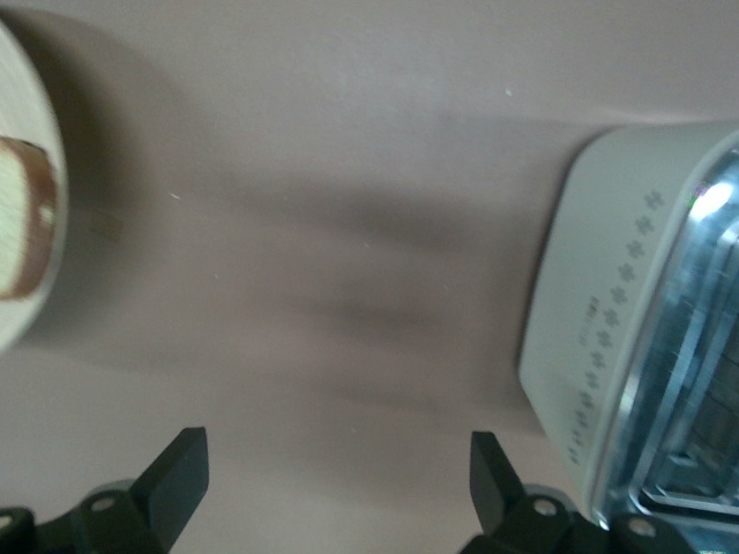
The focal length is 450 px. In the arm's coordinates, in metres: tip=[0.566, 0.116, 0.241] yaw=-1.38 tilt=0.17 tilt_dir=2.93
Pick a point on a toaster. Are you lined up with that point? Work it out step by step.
Toaster: pixel (629, 351)
Where the gripper would land: (375, 273)
Offset right in the image ≈ 0.139 m
Offset up in the image ≈ 0.003 m
Image right, in the arm's axes = (cos(yaw), sin(yaw)) = (cos(-1.38), sin(-1.38)) = (0.190, -0.982)
Image up, in the arm's axes = (-sin(yaw), cos(yaw)) = (0.982, 0.190)
Move = offset right * image right + offset up * image up = 0.139 * (0.190, -0.982) + 0.003 * (0.982, 0.190) = (0.029, -0.136) m
Target = tip + move = (0.566, 0.116) + (0.029, -0.136) = (0.595, -0.020) m
Length of the move = sqrt(0.029^2 + (-0.136)^2) = 0.139 m
Lined up (within 0.02 m)? 0.139 >= 0.02, so no
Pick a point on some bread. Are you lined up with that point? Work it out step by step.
Bread: pixel (27, 179)
Where the gripper would land: (375, 273)
Offset right in the image ≈ -0.257 m
Offset up in the image ≈ 0.088 m
Image right, in the arm's axes = (cos(yaw), sin(yaw)) = (cos(-1.38), sin(-1.38)) = (0.190, -0.982)
Image up, in the arm's axes = (-sin(yaw), cos(yaw)) = (0.982, 0.190)
Move = offset right * image right + offset up * image up = -0.257 * (0.190, -0.982) + 0.088 * (0.982, 0.190) = (0.038, 0.269) m
Target = tip + move = (0.566, 0.116) + (0.038, 0.269) = (0.604, 0.385) m
Length of the move = sqrt(0.038^2 + 0.269^2) = 0.272 m
Lined up (within 0.02 m)? 0.272 >= 0.02, so no
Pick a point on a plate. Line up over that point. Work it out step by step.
Plate: pixel (27, 112)
Where the gripper would land: (375, 273)
Offset right in the image ≈ -0.273 m
Offset up in the image ≈ 0.138 m
Image right, in the arm's axes = (cos(yaw), sin(yaw)) = (cos(-1.38), sin(-1.38)) = (0.190, -0.982)
Image up, in the arm's axes = (-sin(yaw), cos(yaw)) = (0.982, 0.190)
Move = offset right * image right + offset up * image up = -0.273 * (0.190, -0.982) + 0.138 * (0.982, 0.190) = (0.084, 0.294) m
Target = tip + move = (0.566, 0.116) + (0.084, 0.294) = (0.650, 0.410) m
Length of the move = sqrt(0.084^2 + 0.294^2) = 0.306 m
Lined up to begin with (within 0.02 m)? 0.306 >= 0.02, so no
